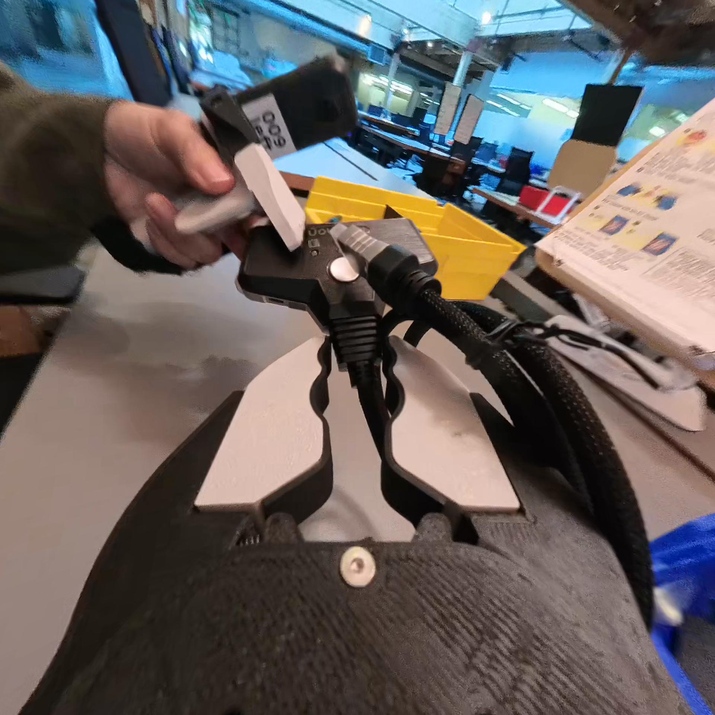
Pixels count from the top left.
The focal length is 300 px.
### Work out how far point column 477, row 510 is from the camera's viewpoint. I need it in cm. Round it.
Looks like 6 centimetres.

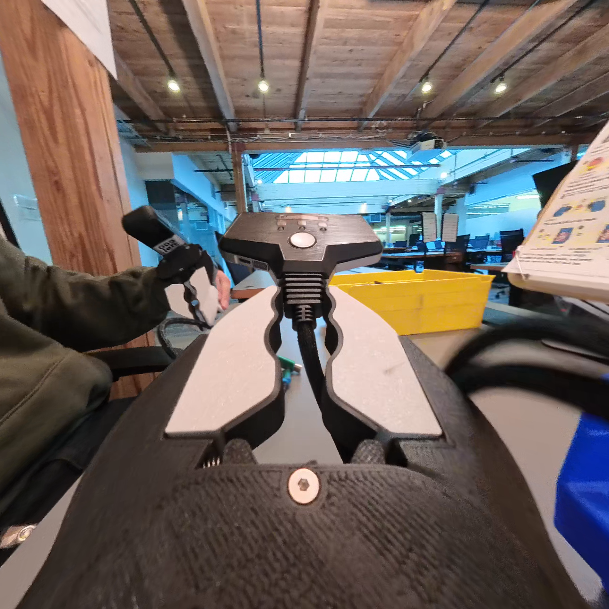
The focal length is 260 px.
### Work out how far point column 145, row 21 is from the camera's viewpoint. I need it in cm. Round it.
Looks like 279 centimetres.

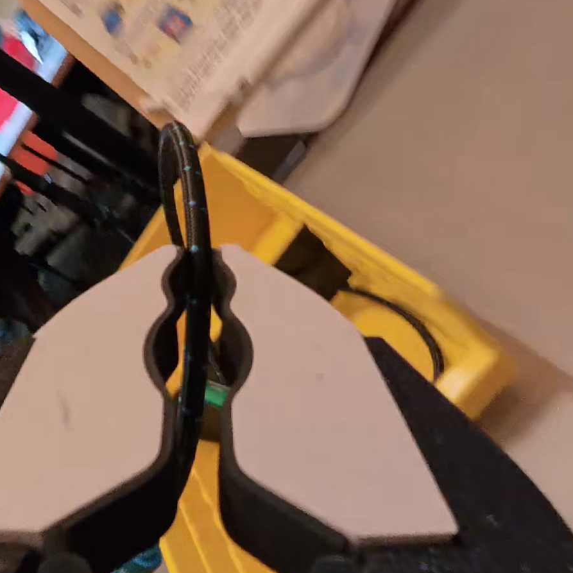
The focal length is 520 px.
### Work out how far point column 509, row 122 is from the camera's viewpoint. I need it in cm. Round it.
Looks like 40 centimetres.

